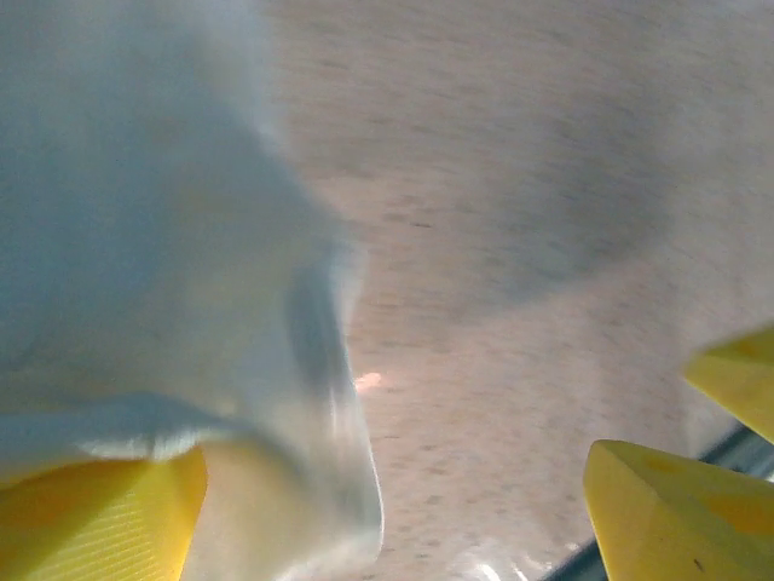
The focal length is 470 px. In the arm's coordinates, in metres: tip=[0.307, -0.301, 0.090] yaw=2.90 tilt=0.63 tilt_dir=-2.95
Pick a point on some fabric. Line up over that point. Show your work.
Fabric: at (157, 266)
Going straight down, the gripper lands at: (270, 354)
Offset right in the picture ≈ -0.030 m
Offset up in the picture ≈ 0.032 m
Picture right, in the arm's axes = (cos(yaw), sin(yaw)) = (cos(2.90), sin(2.90)) = (-0.971, 0.239)
Picture up, in the arm's axes = (-sin(yaw), cos(yaw)) = (-0.239, -0.971)
Move = offset right × picture right + offset up × picture up = -0.030 × (-0.971, 0.239) + 0.032 × (-0.239, -0.971) = (0.021, -0.038) m
Goal = tip + move = (0.307, -0.301) + (0.021, -0.038) = (0.328, -0.339) m
Distance to move = √(0.021² + (-0.038)²) = 0.043 m
Lined up already (within 0.02 m)? 0.043 ≥ 0.02, so no
